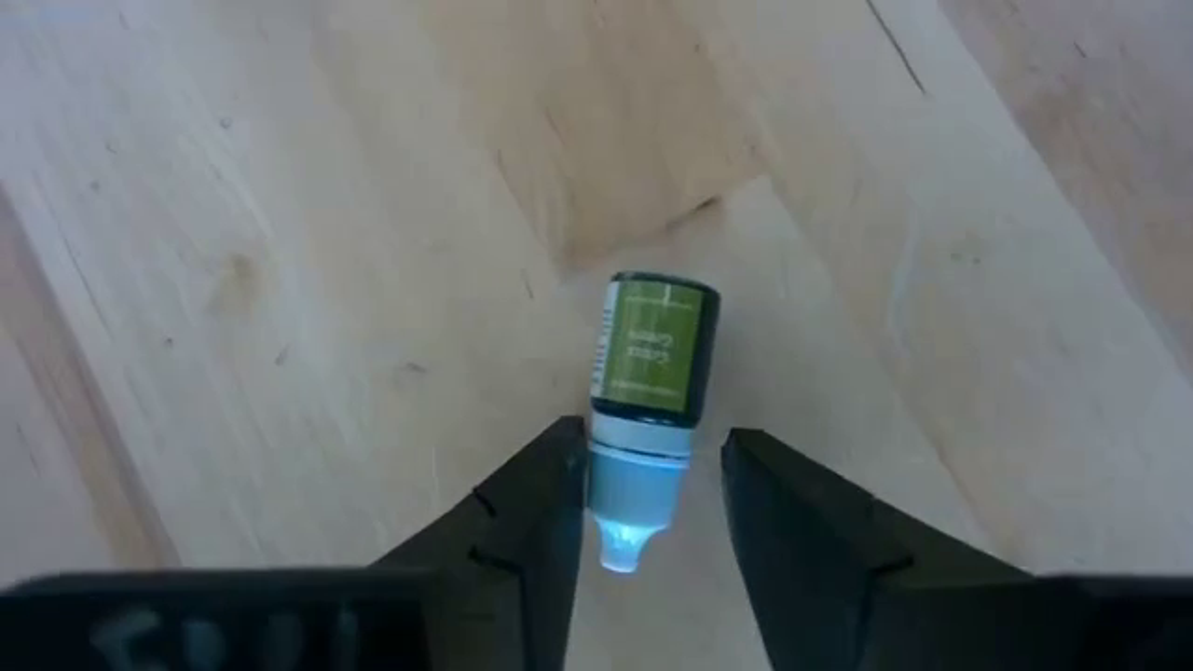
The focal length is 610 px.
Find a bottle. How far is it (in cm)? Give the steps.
Location: (653, 362)
Edges: (616, 571), (667, 276)
Size in the image = sqrt((667 - 616)**2 + (571 - 276)**2) = 299 px
Real size ~ 5.1 cm
Depth = focal length * real size / size in the image = 610 * 5.1 / 299 = 10.4 cm
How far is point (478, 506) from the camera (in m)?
0.07
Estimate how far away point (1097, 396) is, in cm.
10.9
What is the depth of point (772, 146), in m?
0.12
